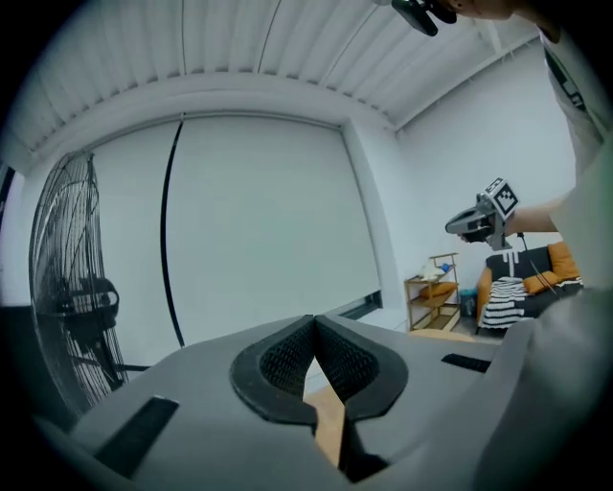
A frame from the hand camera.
From pixel (309,254), how far is pixel (228,232) in millimetres? Answer: About 612 millimetres apart.
From pixel (231,276), how far is pixel (338,119) in millimetres? Answer: About 1967 millimetres apart.
From pixel (238,268), how far is pixel (218,175) in millimetres? Answer: About 710 millimetres apart.
Check whether the distance from the camera to pixel (309,254) is below 630 millimetres. Reply YES or NO. Answer: NO
please estimate depth for pixel (228,232)
Answer in millimetres. Answer: It's roughly 904 millimetres from the lens.
How far does pixel (218,175) lie from the point of view of this shot in millimetres? Answer: 920 millimetres, roughly.
What's the depth of pixel (238,268) in this frame in millimetres? Answer: Maybe 899 millimetres.
